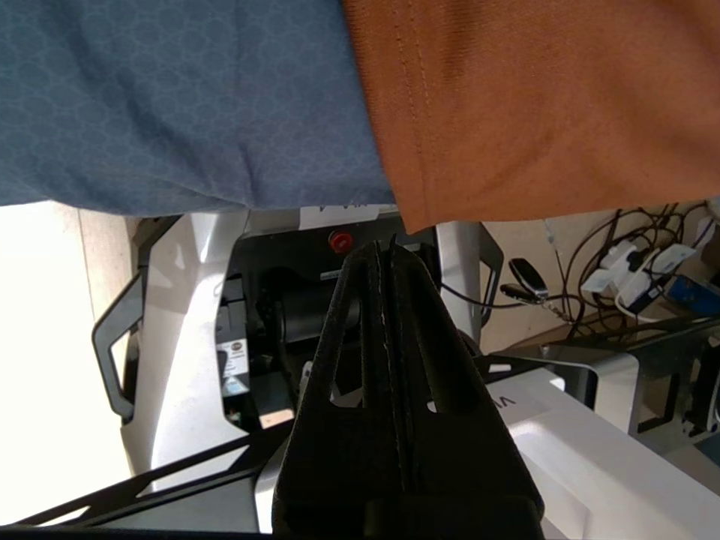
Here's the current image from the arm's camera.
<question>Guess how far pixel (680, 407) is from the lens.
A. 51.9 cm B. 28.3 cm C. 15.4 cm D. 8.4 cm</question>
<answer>A. 51.9 cm</answer>
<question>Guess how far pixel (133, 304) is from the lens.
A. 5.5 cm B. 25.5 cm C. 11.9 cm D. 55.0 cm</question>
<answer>D. 55.0 cm</answer>
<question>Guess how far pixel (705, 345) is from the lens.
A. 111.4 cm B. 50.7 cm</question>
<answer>B. 50.7 cm</answer>
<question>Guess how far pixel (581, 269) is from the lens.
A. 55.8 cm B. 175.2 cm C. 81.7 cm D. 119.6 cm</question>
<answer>D. 119.6 cm</answer>
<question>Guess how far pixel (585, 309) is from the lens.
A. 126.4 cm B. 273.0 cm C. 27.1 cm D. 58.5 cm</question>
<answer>A. 126.4 cm</answer>
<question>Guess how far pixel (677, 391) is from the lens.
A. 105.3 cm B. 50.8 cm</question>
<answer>B. 50.8 cm</answer>
